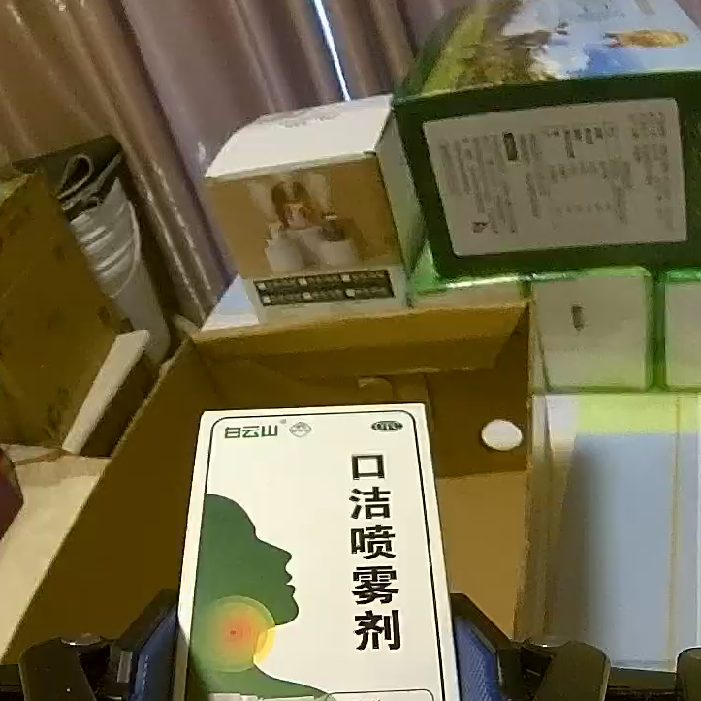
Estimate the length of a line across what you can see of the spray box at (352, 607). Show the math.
Actual span ≈ 5.0 cm
Edge pixels: (180, 601), (450, 611)
Span in pixels = √((450 − 180)² + (611 − 601)²) = 270 px
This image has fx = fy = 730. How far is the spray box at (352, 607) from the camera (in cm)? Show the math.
Distance = focal length × actual span ÷ span in pixels = 730 × 5.0 ÷ 270 = 13.5 cm
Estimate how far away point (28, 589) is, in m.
0.924
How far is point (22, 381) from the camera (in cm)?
118.2
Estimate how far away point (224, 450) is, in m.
0.156
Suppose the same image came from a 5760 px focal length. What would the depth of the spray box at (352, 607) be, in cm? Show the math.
Distance = focal length × actual span ÷ span in pixels = 5760 × 5.0 ÷ 270 = 106.7 cm
